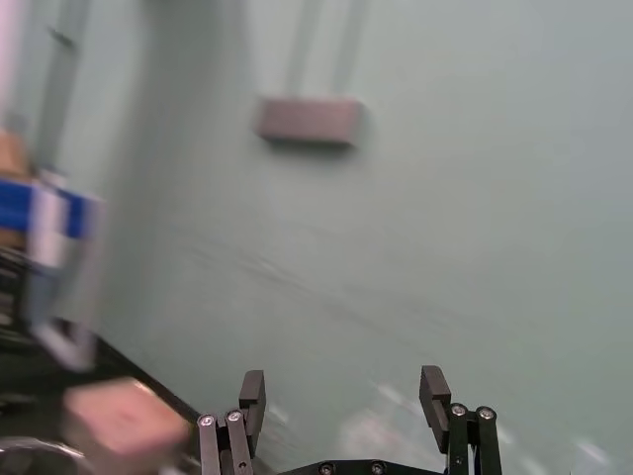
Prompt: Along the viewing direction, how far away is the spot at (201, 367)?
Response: approx. 100.2 centimeters

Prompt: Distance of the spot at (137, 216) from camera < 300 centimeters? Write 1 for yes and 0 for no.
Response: 1

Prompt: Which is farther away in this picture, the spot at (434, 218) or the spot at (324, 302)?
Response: the spot at (324, 302)

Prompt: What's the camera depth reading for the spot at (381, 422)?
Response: approx. 27.5 centimeters

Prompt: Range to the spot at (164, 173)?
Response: approx. 117.6 centimeters

